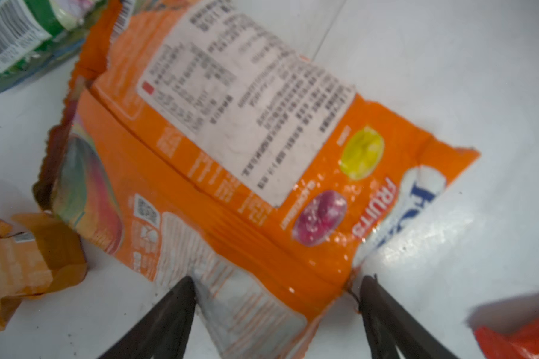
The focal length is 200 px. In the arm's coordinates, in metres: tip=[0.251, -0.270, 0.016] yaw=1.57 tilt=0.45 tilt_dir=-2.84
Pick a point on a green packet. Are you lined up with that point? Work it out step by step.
Green packet: at (40, 29)
Spot straight below the gripper: (276, 291)
Error right in the image ~ -0.101 m
Error up in the image ~ 0.112 m
Image right, in the arm's axes = (cos(yaw), sin(yaw)) = (cos(1.57), sin(1.57)) = (0.001, 1.000)
Image up, in the arm's axes = (-sin(yaw), cos(yaw)) = (-1.000, 0.001)
Move = error right * image right + error up * image up = -0.101 * (0.001, 1.000) + 0.112 * (-1.000, 0.001) = (-0.112, -0.101) m
Goal = tip + move = (0.251, -0.270) + (-0.112, -0.101) = (0.139, -0.371) m
Length of the move = sqrt((-0.112)**2 + (-0.101)**2) = 0.151 m
Lined up (within 0.02 m)? 0.151 >= 0.02, so no
